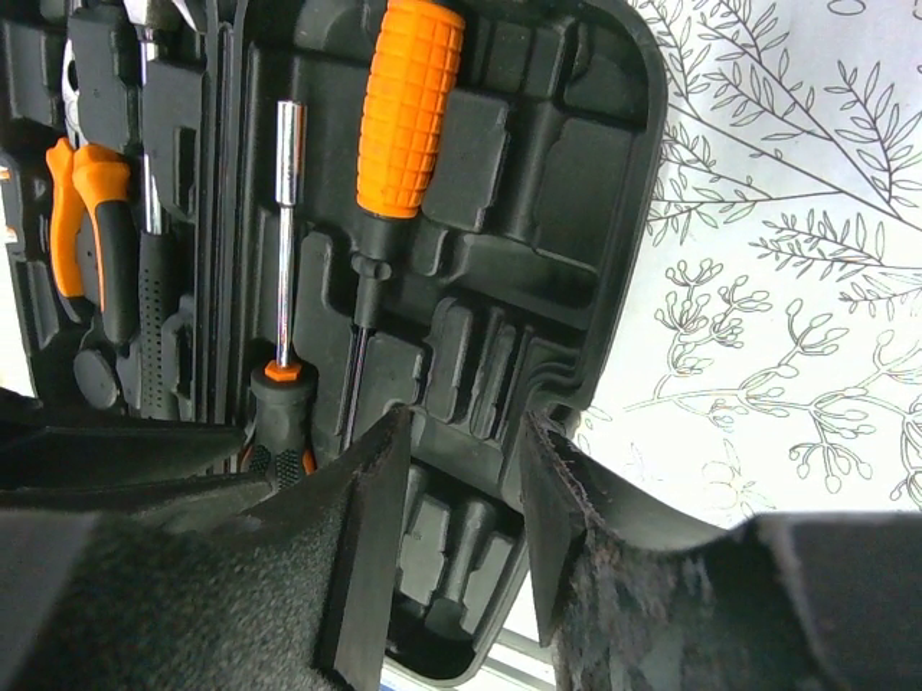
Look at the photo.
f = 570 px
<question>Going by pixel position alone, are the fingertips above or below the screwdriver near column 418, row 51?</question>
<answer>Below.</answer>
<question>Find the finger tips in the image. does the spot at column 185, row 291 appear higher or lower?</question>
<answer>Higher.</answer>
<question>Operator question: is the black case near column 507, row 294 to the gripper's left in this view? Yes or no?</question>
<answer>No.</answer>
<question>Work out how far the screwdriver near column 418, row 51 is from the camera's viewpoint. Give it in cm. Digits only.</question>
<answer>15.9</answer>
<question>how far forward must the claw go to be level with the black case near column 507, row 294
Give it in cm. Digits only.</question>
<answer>5.3</answer>
